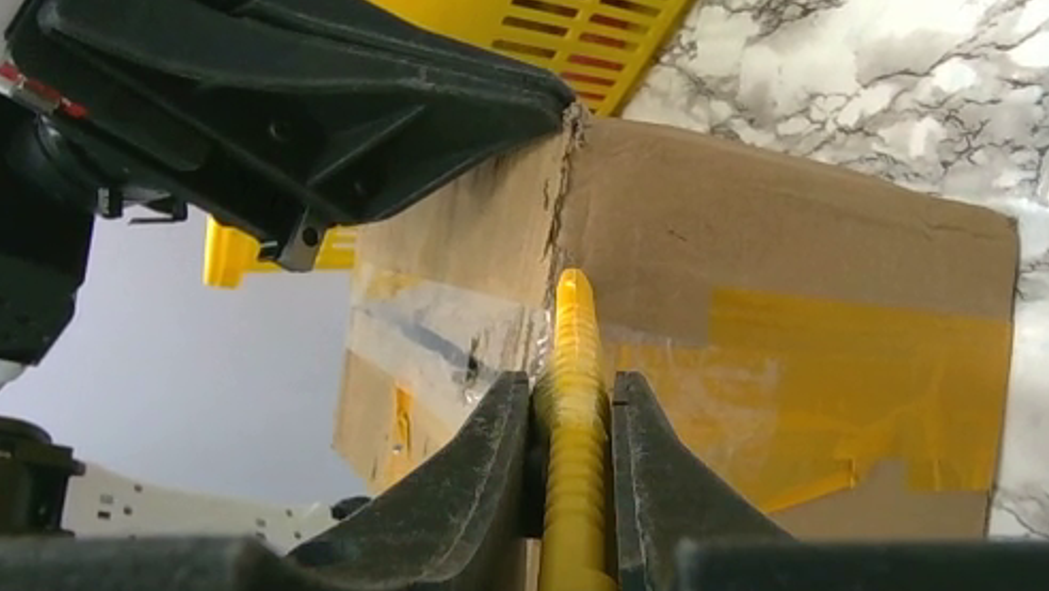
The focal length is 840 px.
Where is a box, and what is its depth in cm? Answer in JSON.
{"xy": [811, 314], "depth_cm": 25.3}
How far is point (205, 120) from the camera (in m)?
0.220
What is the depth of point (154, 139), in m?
0.216
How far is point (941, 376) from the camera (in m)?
0.281
